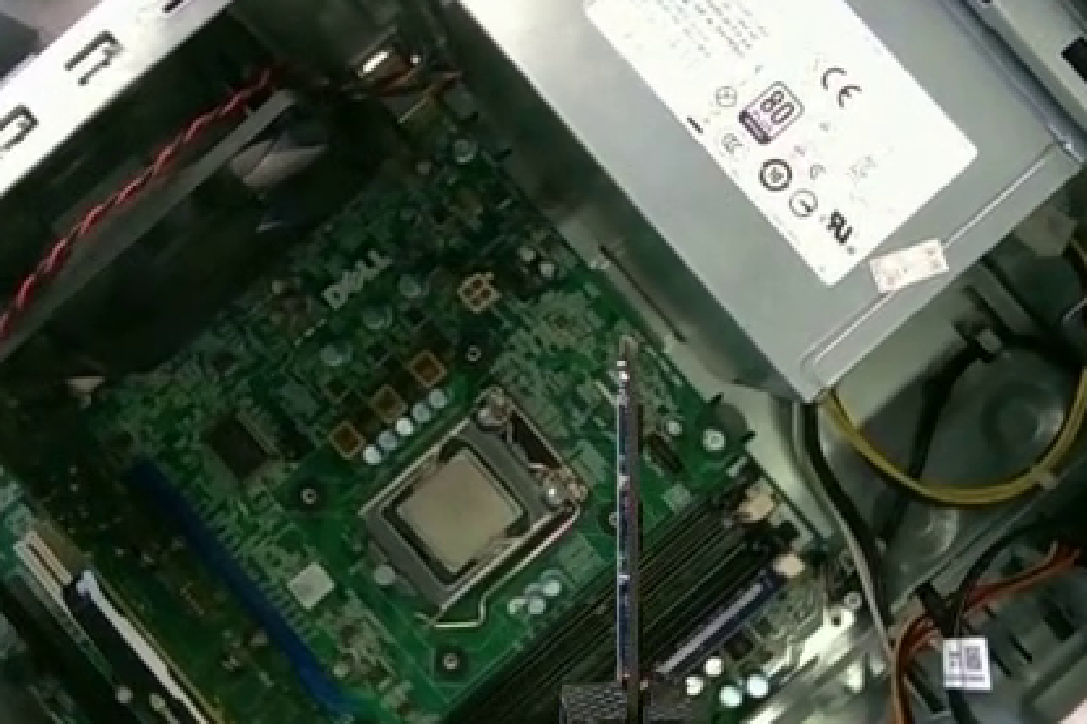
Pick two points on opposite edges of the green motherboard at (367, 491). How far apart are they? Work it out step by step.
Real size ≈ 24.3 cm
Edge pixels: (37, 689), (640, 329)
Size in the image = √((640 - 37)² + (689 - 329)²) = 702 px
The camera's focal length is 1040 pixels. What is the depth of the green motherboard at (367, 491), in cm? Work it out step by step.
Depth = focal length × real size / size in the image = 1040 × 24.3 / 702 = 36.0 cm
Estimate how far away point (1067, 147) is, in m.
0.216
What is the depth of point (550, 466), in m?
0.353
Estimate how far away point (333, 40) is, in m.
0.271
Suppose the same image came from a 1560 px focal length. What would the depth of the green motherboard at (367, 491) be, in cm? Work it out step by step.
Depth = focal length × real size / size in the image = 1560 × 24.3 / 702 = 54.0 cm
